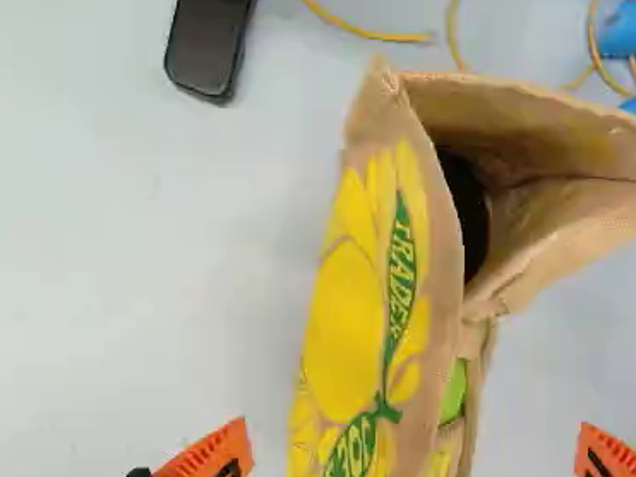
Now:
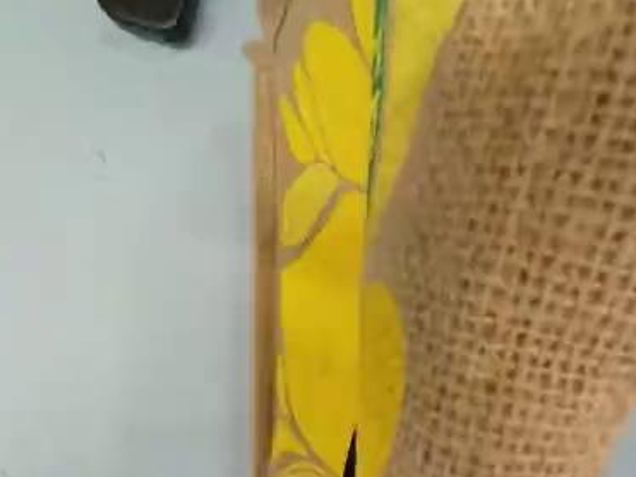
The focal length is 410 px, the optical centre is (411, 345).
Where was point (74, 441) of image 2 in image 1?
[113, 402]
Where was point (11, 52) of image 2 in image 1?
[90, 99]
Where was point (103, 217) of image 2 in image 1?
[153, 228]
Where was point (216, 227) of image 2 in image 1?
[240, 241]
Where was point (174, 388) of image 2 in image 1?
[197, 363]
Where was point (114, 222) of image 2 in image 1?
[161, 232]
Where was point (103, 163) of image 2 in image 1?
[157, 188]
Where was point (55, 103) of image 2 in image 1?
[123, 140]
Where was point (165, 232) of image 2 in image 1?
[200, 242]
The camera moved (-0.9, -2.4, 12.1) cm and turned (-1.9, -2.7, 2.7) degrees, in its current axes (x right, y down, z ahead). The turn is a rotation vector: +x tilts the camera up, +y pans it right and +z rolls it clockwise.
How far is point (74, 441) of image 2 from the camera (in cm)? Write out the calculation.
Match in image 1: (113, 402)
Lens distortion: small
Corrected for the turn = (113, 402) rotated by (1.9, 2.7, -2.7) degrees = (145, 400)
Shift in x = 145 - 74 = 71 px
Pixels from centre = 145 - 411 = -266 px
Depth = (focal length · move right - pixels from centre · move ahead) / shift = (410 · (-0.9) - (-266) · 12.1) / 71 = (-369 - (-3218.6)) / 71 = 2849.6 / 71 = 40.1 cm
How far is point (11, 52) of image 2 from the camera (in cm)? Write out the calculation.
Match in image 1: (90, 99)
Lens distortion: too large to triangulate
Depth by eye ≈ 33.0 cm
